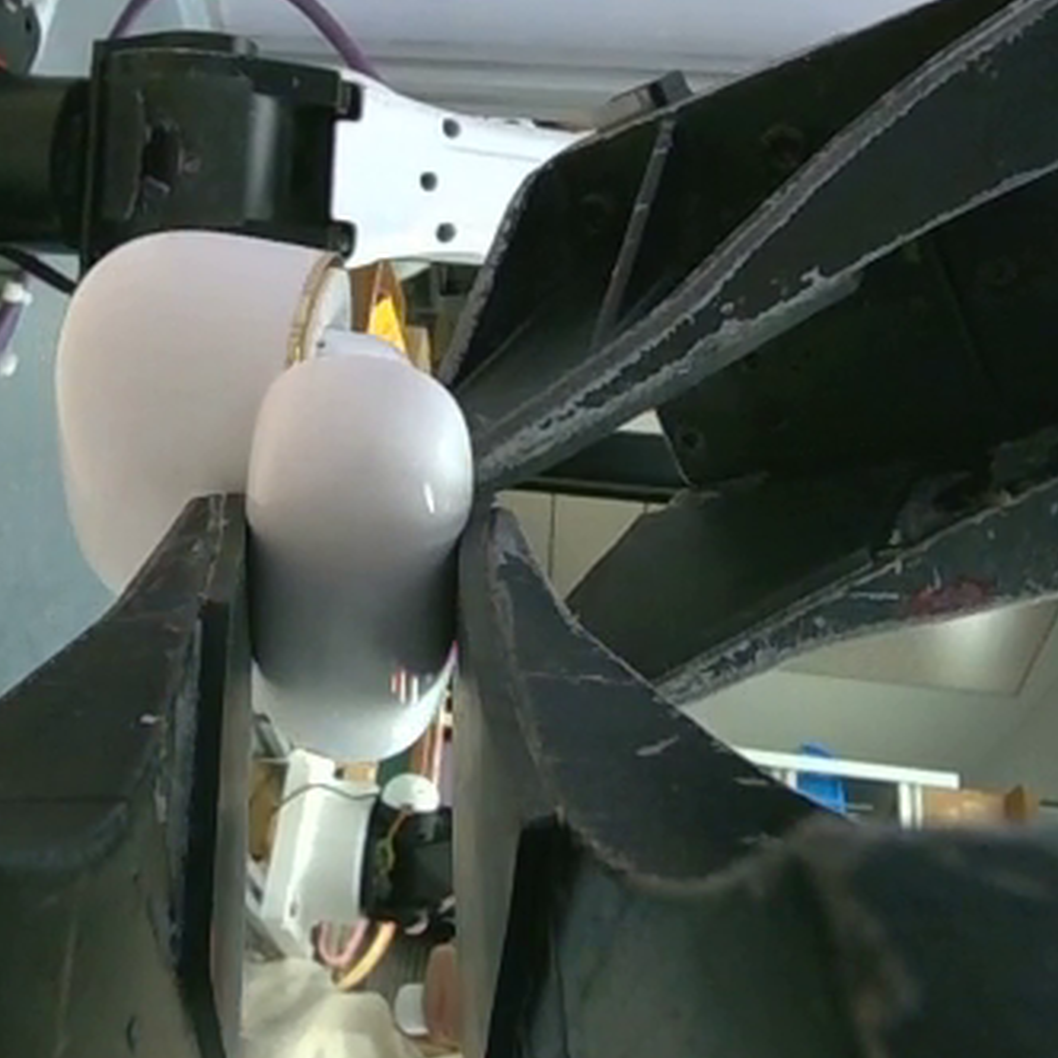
The case — real length? A rough figure will do. Write numbers in words. -> Forty-two millimetres
Can the hand, opened 40 millimetres, get around the case? Return a boolean. -> True
Depth reading at the case? A rough figure will do. Write numbers in words. -> One hundred twenty-nine millimetres
